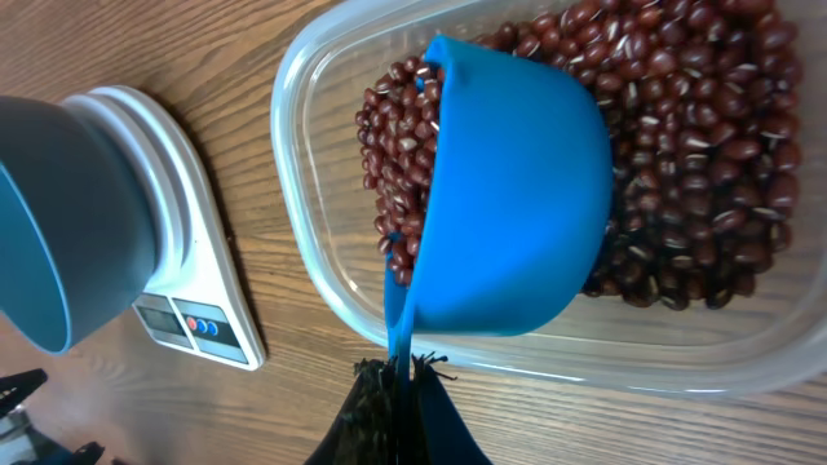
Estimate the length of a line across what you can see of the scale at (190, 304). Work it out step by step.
Real span ≈ 21.6 cm
Edges: (115, 87), (211, 359)
Apparent span = √((211 - 115)² + (359 - 87)²) = 288 px
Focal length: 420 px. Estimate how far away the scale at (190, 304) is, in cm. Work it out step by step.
Distance = focal length × real span / apparent span = 420 × 21.6 / 288 = 31.5 cm
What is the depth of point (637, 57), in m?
0.112
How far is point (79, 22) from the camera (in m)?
0.310
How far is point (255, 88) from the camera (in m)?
0.243
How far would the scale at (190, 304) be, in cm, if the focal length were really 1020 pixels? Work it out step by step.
Distance = focal length × real span / apparent span = 1020 × 21.6 / 288 = 76.5 cm
